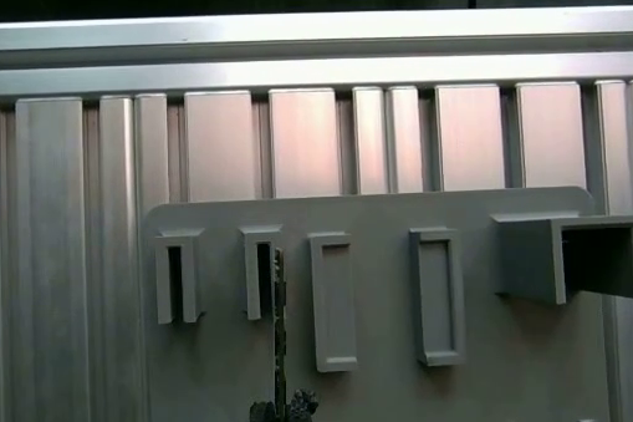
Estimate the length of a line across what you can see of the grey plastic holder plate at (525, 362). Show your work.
Real span ≈ 20.8 cm
Edges: (148, 357), (602, 337)
Apparent span = sqrt((602 - 148)^2 + (357 - 337)^2) = 454 px
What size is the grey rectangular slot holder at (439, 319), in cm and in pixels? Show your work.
Real span ≈ 5.9 cm
Edges: (435, 228), (441, 364)
Apparent span = sqrt((441 - 435)^2 + (364 - 228)^2) = 136 px
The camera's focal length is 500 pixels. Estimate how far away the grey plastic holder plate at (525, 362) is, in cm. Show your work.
Distance from the camera = focal length * real span / apparent span = 500 * 20.8 / 454 = 22.9 cm
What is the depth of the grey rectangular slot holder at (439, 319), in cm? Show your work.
Distance from the camera = focal length * real span / apparent span = 500 * 5.9 / 136 = 21.7 cm
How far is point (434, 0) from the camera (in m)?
1.086
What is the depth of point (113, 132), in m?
0.229
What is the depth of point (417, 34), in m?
0.233
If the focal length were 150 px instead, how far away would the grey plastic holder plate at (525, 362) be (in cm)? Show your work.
Distance from the camera = focal length * real span / apparent span = 150 * 20.8 / 454 = 6.9 cm
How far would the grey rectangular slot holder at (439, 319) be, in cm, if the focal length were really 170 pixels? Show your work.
Distance from the camera = focal length * real span / apparent span = 170 * 5.9 / 136 = 7.4 cm
